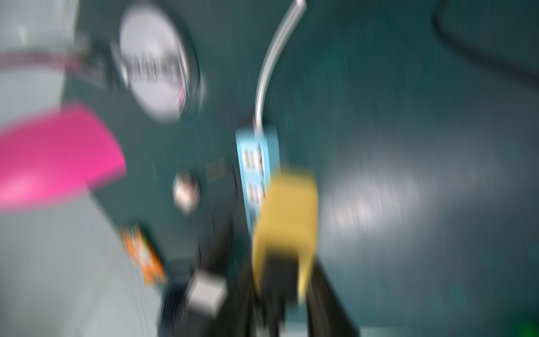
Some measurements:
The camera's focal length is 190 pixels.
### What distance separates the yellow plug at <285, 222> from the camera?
3.0 inches

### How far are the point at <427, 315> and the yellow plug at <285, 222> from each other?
12.5 inches

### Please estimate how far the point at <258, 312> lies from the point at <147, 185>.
19.5 inches

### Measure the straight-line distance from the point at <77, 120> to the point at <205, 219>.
10.3 inches

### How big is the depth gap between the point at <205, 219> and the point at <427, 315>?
5.8 inches

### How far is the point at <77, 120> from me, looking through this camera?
7.8 inches

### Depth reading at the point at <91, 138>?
7.9 inches

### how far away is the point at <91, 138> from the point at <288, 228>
9.5 inches

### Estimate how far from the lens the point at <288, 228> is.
2.9 inches

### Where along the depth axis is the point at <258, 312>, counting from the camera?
2.6 inches

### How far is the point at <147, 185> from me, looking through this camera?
18.1 inches

